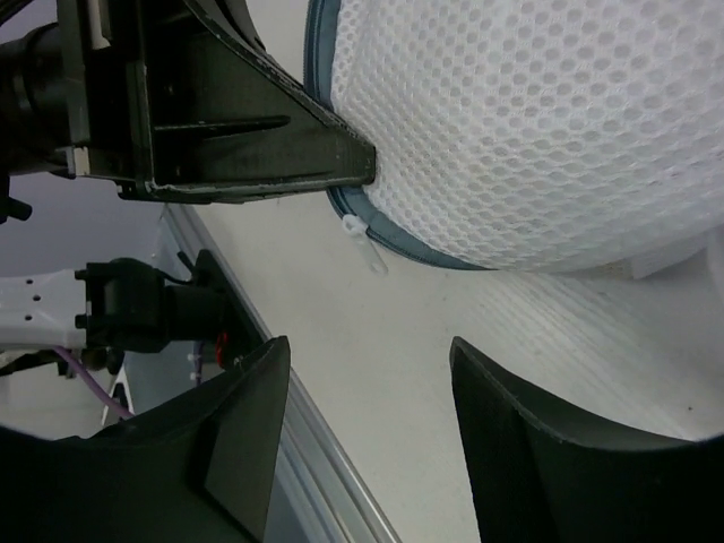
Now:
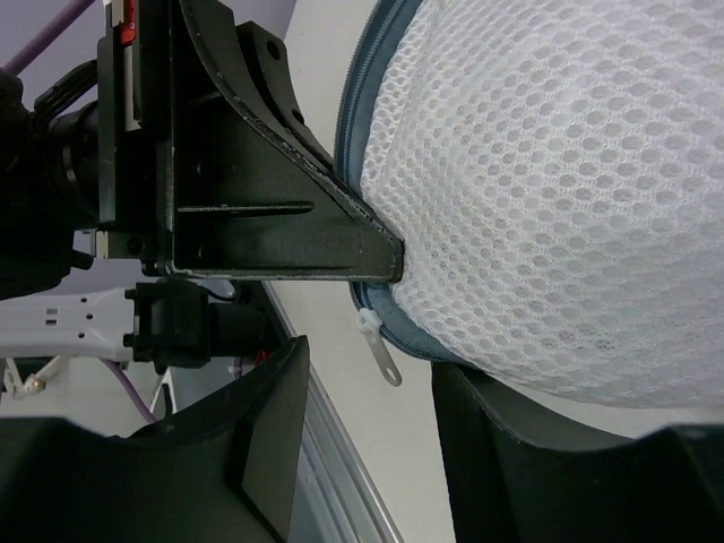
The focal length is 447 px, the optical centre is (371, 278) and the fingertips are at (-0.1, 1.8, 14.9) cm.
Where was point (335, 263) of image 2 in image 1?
[314, 169]
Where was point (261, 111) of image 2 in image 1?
[231, 32]
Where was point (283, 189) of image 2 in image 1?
[258, 105]
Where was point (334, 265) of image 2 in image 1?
[313, 171]
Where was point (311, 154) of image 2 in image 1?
[282, 73]
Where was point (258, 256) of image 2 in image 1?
[237, 171]
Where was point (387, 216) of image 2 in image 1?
[356, 126]
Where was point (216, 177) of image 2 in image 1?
[189, 98]
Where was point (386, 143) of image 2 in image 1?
[350, 57]
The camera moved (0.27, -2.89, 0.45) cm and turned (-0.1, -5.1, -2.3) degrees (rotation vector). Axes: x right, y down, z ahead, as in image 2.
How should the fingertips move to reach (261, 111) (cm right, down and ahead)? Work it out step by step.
In image 1: (231, 32)
Lens distortion: small
With the camera's turn undone = (231, 32) rotated by (0.1, 5.1, 2.3) degrees = (283, 32)
Disparity in y = 32 - 111 = -79 px
Pixels from centre = 32 - 278 = -246 px
Depth = (focal length * move down - pixels from centre * move ahead) / disparity = (447 * (-2.89) - (-246) * 0.45) / (-79) = (-1291.83 - (-110.7)) / (-79) = -1181.13 / (-79) = 15.0 cm
Right of the camera = (x - centre x) * depth / focal length = (261 - 371) * 15.0 / 447 = -3.7 cm
Down from the camera = (y - centre y) * depth / focal length = (111 - 278) * 15.0 / 447 = -5.6 cm
Offset = (right, down, depth) - fingertips = (-3.7, -5.6, 15.0) - (-0.1, 1.8, 14.9) = (-3.6, -7.4, 0.1) cm
Between the fingers? no
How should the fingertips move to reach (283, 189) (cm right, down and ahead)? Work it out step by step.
In image 1: (258, 105)
Lens distortion: small
With the camera's turn undone = (258, 105) rotated by (0.1, 5.1, 2.3) degrees = (306, 104)
Disparity in y = 104 - 189 = -85 px
Pixels from centre = 104 - 278 = -174 px
Depth = (focal length * move down - pixels from centre * move ahead) / disparity = (447 * (-2.89) - (-174) * 0.45) / (-85) = (-1291.83 - (-78.3)) / (-85) = -1213.53 / (-85) = 14.3 cm
Right of the camera = (x - centre x) * depth / focal length = (283 - 371) * 14.3 / 447 = -2.8 cm
Down from the camera = (y - centre y) * depth / focal length = (189 - 278) * 14.3 / 447 = -2.8 cm
Offset = (right, down, depth) - fingertips = (-2.8, -2.8, 14.3) - (-0.1, 1.8, 14.9) = (-2.7, -4.6, -0.6) cm
Between the fingers? no
